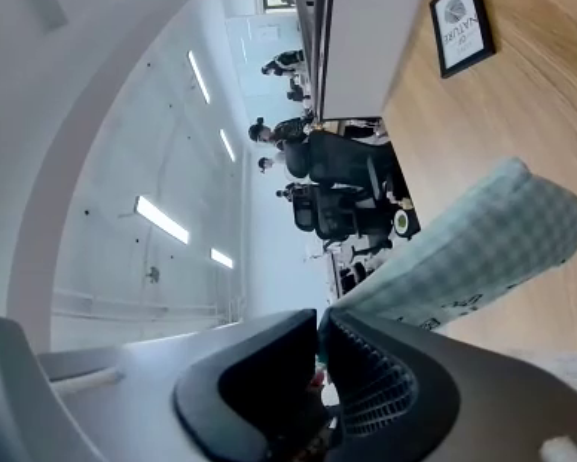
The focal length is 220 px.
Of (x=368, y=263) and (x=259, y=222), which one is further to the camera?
(x=259, y=222)

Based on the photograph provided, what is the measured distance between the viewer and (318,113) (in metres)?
0.787

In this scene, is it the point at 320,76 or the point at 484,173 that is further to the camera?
the point at 320,76

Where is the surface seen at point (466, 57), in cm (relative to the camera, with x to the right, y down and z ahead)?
(33.9, -34.0, 27.6)

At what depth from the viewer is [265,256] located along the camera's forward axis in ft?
17.911

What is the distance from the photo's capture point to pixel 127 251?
318.0 centimetres

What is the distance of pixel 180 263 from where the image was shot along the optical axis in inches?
183.42

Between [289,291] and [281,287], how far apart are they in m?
0.203

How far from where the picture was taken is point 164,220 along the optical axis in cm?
289.4

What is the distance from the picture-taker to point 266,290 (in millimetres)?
5386

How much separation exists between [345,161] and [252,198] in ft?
14.620

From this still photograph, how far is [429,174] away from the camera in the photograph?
524 millimetres

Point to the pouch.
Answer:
(478,250)

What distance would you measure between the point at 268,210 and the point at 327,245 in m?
2.104

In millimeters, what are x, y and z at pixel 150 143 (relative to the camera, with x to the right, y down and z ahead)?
(-2674, -1585, 3871)

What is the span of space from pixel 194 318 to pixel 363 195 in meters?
4.364

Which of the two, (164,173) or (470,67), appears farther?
(164,173)

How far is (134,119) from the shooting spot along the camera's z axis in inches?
131.93
